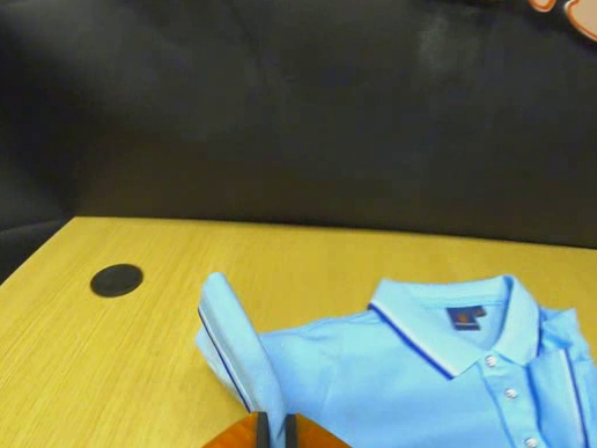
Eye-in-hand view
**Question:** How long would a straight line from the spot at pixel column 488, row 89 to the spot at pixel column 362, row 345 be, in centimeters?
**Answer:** 30.4

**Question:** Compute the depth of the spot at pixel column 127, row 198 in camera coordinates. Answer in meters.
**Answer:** 0.395

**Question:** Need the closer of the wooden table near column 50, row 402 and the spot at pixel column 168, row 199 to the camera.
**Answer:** wooden table near column 50, row 402

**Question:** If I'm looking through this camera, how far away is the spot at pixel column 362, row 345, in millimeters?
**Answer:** 258

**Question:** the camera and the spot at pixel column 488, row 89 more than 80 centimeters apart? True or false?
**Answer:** False

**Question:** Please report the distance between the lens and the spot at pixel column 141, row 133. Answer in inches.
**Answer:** 13.8

